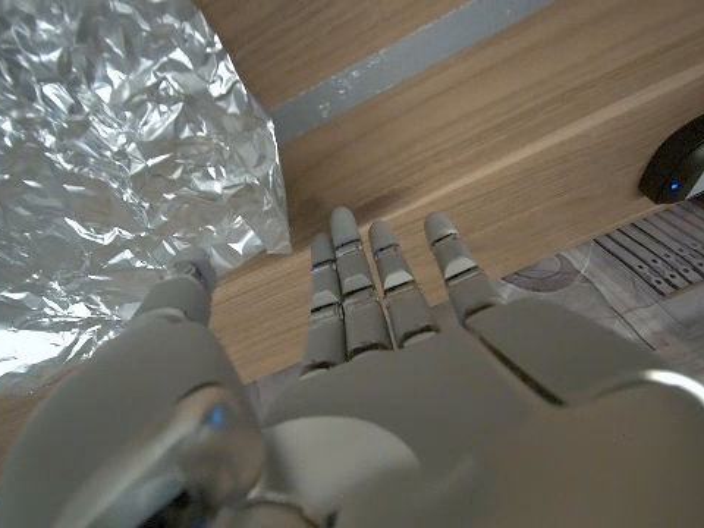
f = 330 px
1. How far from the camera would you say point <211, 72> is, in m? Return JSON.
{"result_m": 0.130}
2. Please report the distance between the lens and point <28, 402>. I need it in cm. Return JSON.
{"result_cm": 28.0}
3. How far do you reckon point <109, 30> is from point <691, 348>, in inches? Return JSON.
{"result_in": 17.4}
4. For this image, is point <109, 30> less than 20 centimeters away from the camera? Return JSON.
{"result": true}
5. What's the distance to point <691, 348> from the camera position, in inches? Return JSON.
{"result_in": 11.8}
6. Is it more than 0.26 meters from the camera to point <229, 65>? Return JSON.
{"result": false}
